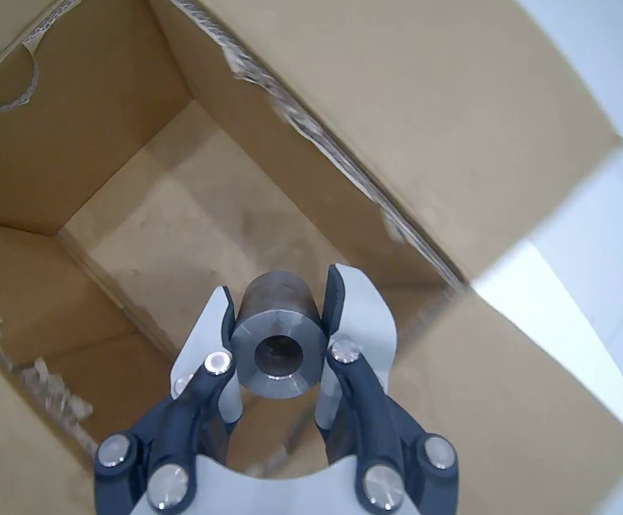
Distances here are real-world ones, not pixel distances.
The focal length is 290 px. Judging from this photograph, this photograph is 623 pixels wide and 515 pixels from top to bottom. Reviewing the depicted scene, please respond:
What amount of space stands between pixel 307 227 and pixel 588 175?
0.227 m

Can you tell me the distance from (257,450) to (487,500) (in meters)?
0.127

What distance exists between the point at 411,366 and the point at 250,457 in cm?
11.1

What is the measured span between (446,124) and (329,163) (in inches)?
2.73

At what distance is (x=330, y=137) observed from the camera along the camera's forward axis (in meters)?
0.174

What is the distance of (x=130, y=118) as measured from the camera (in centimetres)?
27.1

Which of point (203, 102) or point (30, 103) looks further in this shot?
point (203, 102)

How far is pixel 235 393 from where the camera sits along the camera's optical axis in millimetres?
87

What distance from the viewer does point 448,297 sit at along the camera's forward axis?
166 millimetres

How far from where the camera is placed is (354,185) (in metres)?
0.175

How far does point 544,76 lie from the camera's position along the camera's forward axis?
167 mm

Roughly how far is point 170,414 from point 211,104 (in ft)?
0.969

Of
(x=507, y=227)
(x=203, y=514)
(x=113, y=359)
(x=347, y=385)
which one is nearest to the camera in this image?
(x=203, y=514)

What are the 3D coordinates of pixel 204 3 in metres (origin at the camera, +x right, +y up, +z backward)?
(-0.065, 0.155, -0.172)

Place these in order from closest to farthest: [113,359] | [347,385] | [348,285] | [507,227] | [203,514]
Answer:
1. [203,514]
2. [347,385]
3. [348,285]
4. [507,227]
5. [113,359]

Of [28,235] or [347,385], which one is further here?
[28,235]

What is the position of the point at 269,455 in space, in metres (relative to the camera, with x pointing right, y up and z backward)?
(-0.024, -0.116, -0.159)

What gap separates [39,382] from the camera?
0.522ft

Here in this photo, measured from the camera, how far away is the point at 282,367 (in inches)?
4.25

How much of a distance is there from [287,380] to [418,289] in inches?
5.11

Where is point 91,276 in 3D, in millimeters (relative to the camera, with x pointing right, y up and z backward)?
(-241, -22, -297)

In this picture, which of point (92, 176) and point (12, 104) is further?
point (92, 176)

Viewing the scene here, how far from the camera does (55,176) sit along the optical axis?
0.248 meters
